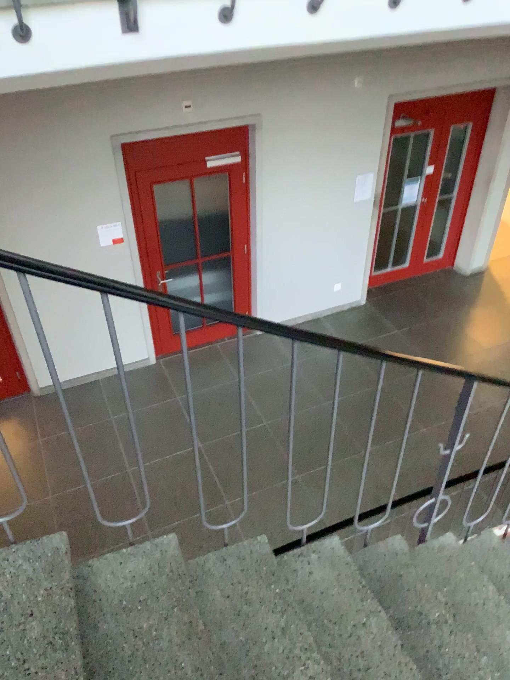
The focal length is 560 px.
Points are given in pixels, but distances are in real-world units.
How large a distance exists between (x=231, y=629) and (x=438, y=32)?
78.6 inches

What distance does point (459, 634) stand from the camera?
1946 millimetres

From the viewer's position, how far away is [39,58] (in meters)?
1.50

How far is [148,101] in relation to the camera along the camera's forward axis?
4660 millimetres

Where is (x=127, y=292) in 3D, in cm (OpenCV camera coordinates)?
(-23, -7, 103)

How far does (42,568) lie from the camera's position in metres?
1.43

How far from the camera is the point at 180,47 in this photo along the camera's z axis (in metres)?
1.62

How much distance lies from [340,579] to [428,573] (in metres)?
0.45

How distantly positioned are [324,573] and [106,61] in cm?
177

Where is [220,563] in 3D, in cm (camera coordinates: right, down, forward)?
(-11, 74, 181)

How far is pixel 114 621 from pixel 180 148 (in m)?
4.20

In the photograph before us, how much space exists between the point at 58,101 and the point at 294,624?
4.12 meters

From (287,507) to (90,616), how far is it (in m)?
0.90

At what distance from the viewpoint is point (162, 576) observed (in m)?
1.60

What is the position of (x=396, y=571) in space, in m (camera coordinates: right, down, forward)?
(0.54, 0.90, 2.12)

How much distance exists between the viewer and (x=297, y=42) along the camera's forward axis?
1.70m

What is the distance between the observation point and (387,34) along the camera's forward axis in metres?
1.80

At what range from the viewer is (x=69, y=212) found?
4859mm
